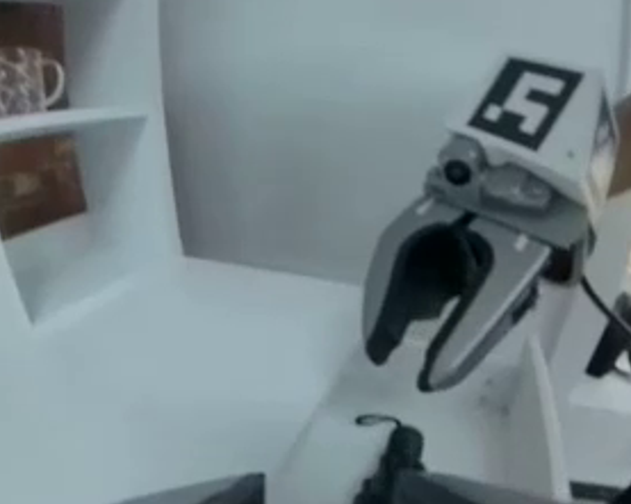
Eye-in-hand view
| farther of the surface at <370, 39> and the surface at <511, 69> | The surface at <370, 39> |
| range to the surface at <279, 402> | 11.6 inches |
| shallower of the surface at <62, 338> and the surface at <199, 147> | The surface at <62, 338> |
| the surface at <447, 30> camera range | 23.0 inches |
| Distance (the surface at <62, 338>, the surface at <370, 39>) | 28.4 inches |
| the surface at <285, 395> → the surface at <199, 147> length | 29.2 inches |
